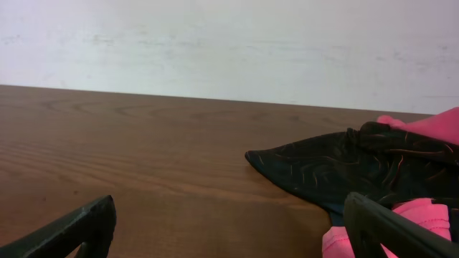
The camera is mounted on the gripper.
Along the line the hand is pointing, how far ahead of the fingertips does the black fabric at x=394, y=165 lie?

20 cm

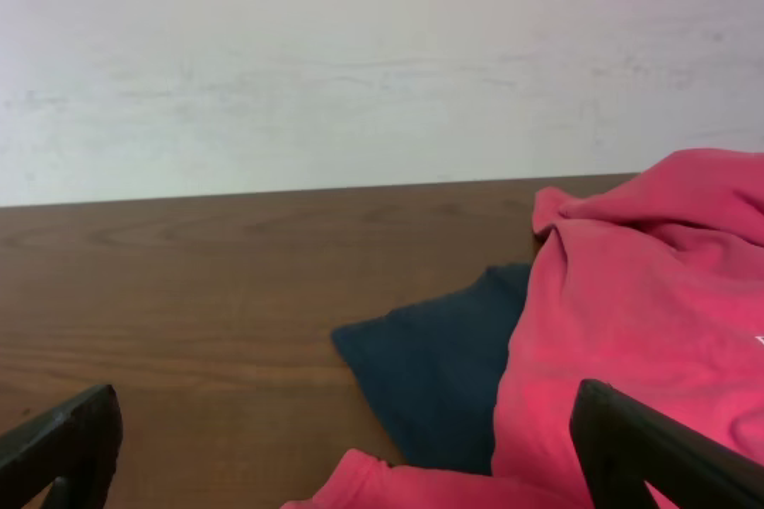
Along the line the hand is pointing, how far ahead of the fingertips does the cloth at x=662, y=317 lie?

15 cm

